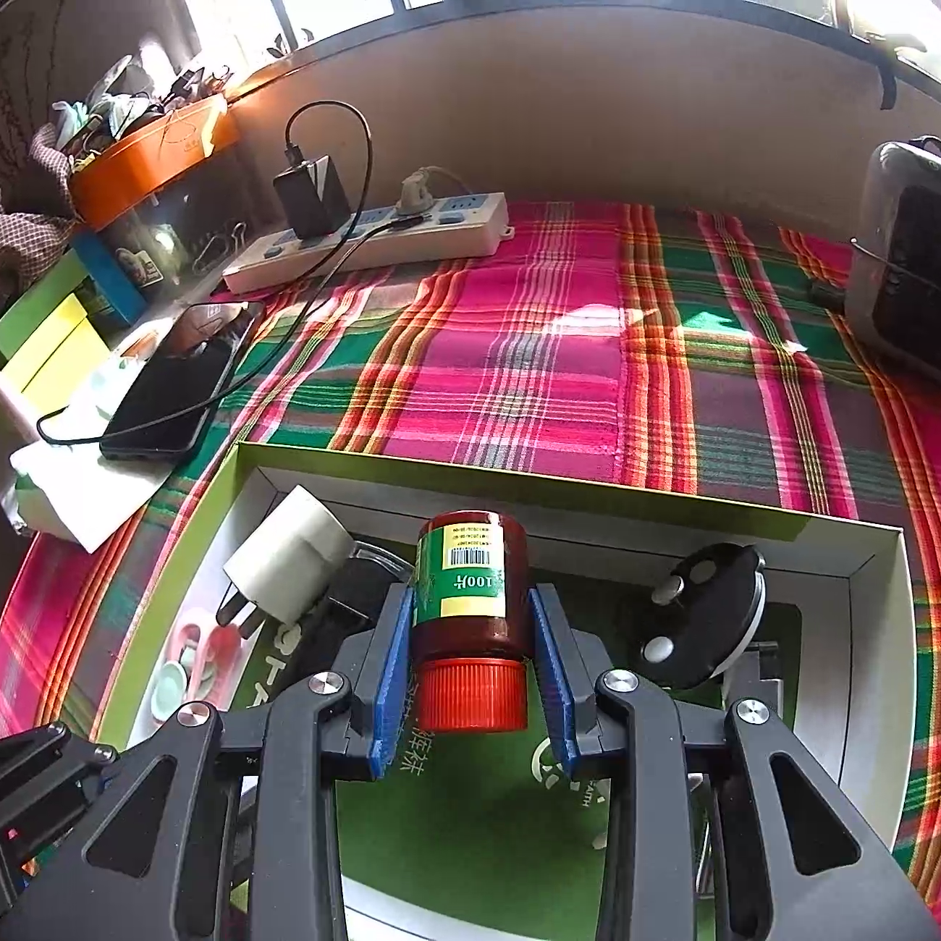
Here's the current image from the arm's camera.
How far is the green shallow box at (x=471, y=841) from me, looking through this camera?
=> 99 millimetres.
How far is the brown pill bottle at (x=471, y=641) from me, looking through this camera?
=> 99 millimetres.
The brown pill bottle at (x=471, y=641) — how wide is it in reality?
=> 28 millimetres.
